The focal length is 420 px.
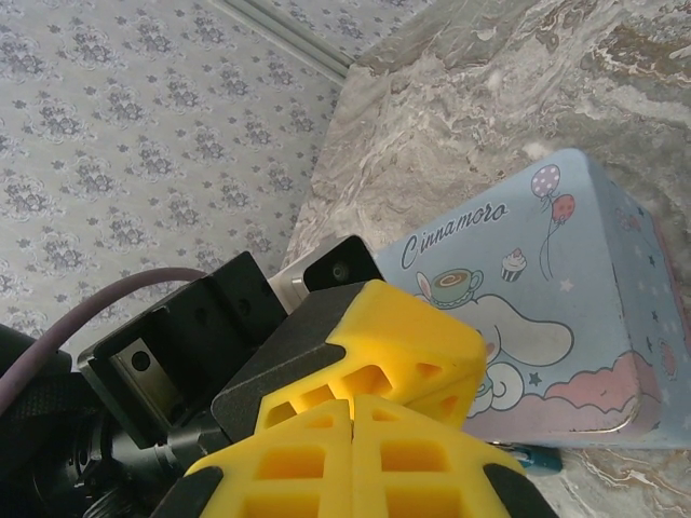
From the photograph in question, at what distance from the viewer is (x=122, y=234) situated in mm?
625

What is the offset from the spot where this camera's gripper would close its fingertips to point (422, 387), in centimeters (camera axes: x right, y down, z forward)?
(1.8, -0.3, 1.2)

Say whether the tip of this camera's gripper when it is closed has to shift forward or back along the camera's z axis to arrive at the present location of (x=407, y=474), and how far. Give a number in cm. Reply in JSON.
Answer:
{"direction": "back", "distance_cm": 3.2}

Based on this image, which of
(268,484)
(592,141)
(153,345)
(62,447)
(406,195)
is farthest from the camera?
(406,195)

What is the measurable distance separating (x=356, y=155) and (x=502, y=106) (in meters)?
0.248

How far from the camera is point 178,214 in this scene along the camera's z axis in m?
0.663

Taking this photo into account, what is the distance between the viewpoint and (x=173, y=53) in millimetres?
650

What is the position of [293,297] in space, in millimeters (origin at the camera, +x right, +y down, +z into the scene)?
(-24, 17, 190)

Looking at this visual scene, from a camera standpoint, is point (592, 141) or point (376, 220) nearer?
point (592, 141)

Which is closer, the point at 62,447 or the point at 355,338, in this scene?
the point at 355,338

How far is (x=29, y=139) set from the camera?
567 mm

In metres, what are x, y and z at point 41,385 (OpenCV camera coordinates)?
(-0.111, 0.046, 0.151)

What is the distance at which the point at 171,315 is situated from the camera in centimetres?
13.2

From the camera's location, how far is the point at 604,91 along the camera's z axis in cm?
28.3

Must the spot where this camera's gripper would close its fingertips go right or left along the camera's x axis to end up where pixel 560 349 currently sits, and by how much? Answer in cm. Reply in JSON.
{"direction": "right", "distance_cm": 8.6}

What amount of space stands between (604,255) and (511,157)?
188 mm

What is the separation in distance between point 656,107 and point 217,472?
0.302 metres

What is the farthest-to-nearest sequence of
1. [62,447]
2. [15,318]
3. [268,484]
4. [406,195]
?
[15,318] > [406,195] > [62,447] > [268,484]

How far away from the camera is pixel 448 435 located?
7.2cm

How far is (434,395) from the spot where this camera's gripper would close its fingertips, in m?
0.025

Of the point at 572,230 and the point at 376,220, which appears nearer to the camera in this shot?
the point at 572,230

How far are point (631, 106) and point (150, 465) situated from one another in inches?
12.56

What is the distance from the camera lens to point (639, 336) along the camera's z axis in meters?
0.159

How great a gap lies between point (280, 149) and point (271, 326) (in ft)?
2.049

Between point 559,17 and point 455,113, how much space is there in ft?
0.377

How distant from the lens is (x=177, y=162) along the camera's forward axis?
0.659 metres

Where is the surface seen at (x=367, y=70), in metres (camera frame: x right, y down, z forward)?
(0.032, -0.293, 0.651)
